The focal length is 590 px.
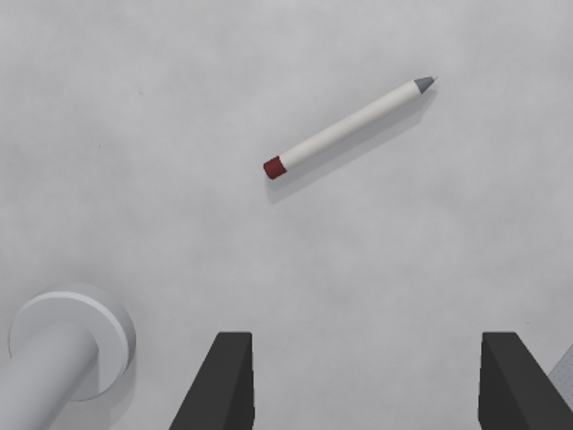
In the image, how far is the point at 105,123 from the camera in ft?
1.384

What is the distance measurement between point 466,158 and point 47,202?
30.4 centimetres

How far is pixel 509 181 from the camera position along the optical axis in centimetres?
40.6

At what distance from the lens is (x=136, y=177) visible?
431 mm

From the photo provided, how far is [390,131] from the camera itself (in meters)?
0.404

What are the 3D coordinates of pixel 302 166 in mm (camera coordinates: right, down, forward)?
(12, -34, 417)

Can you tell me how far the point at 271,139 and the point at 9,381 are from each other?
0.720 feet

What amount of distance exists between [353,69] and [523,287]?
0.203 metres

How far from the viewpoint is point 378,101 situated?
388mm

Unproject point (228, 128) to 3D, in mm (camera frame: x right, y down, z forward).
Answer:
(-41, -61, 414)

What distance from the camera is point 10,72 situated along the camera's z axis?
417 mm

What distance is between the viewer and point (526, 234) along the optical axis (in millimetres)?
416

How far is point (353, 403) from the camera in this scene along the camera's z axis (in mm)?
470
